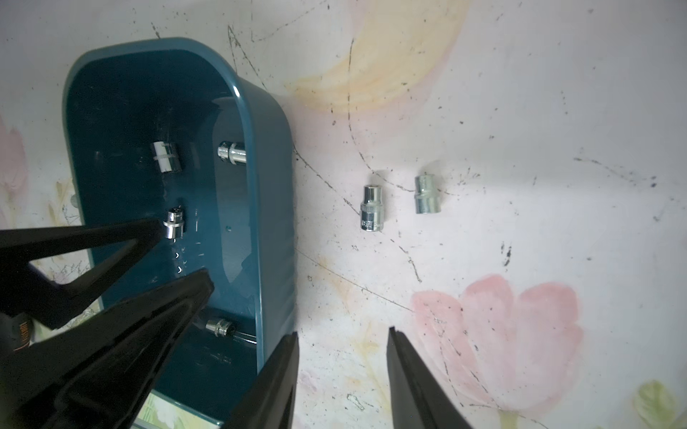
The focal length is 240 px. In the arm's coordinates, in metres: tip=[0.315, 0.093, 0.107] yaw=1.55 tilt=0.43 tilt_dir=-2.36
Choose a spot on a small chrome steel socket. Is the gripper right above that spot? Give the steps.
Small chrome steel socket: at (370, 207)
Where the gripper would land: (380, 259)
Error right in the picture ~ -0.005 m
Error up in the picture ~ 0.040 m
Picture right, in the arm's axes = (cos(yaw), sin(yaw)) = (cos(1.55), sin(1.55)) = (0.021, 1.000)
Picture up, in the arm's axes = (-sin(yaw), cos(yaw)) = (-1.000, 0.021)
Move = error right * picture right + error up * picture up = -0.005 * (0.021, 1.000) + 0.040 * (-1.000, 0.021) = (-0.040, -0.004) m
Goal = tip + move = (0.315, 0.093) + (-0.040, -0.004) = (0.275, 0.089) m
Distance to move = sqrt((-0.040)**2 + (-0.004)**2) = 0.040 m
Lined up (within 0.02 m)? 0.040 >= 0.02, so no
